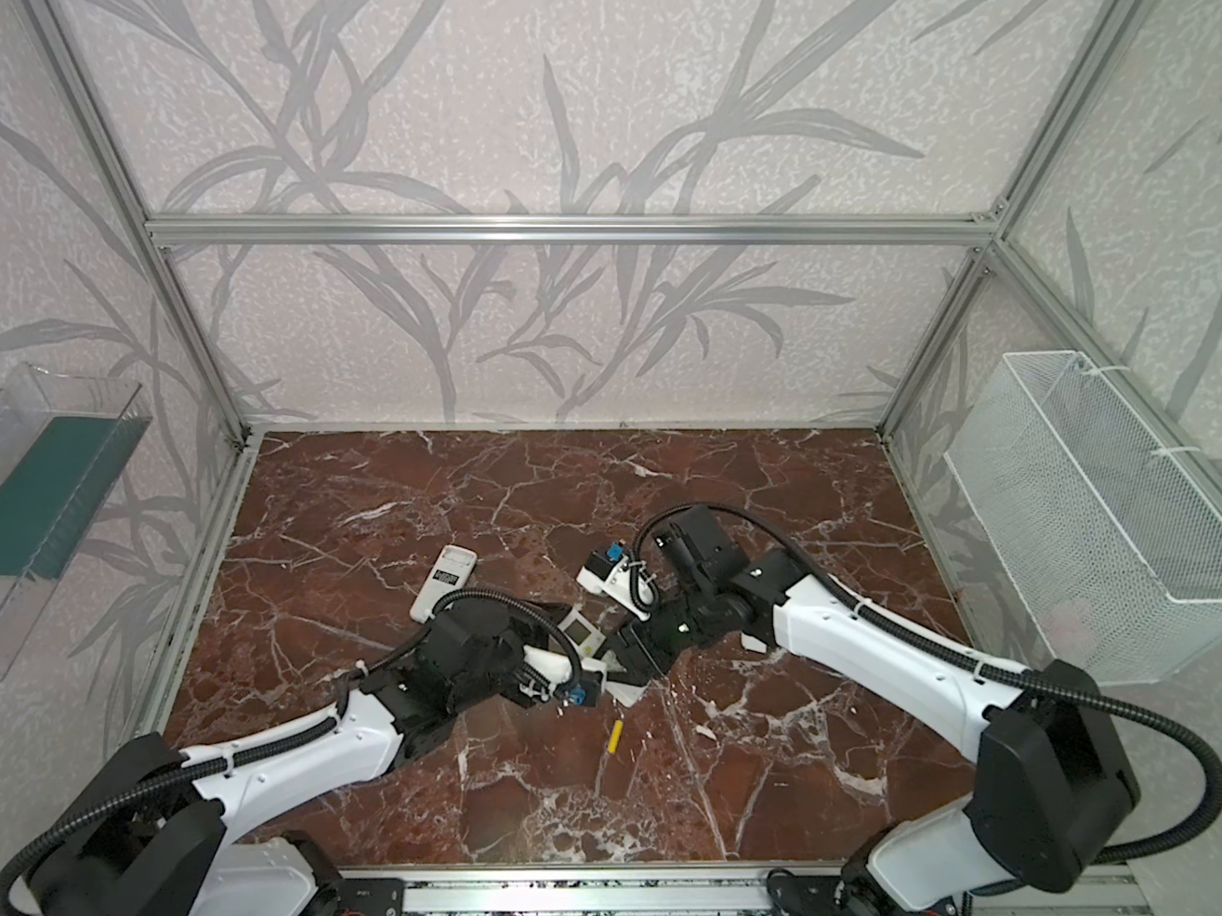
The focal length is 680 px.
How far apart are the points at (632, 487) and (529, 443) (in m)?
0.20
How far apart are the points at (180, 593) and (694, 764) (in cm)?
82.1
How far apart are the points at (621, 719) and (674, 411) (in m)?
0.60
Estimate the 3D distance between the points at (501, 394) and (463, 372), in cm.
8.3
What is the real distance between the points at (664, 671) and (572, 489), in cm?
49.5
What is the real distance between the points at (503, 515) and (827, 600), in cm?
63.1
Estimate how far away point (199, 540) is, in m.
1.16
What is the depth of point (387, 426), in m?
1.28
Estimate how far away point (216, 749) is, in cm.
48.3
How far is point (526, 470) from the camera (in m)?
1.19
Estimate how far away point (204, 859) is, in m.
0.43
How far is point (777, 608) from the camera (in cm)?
58.9
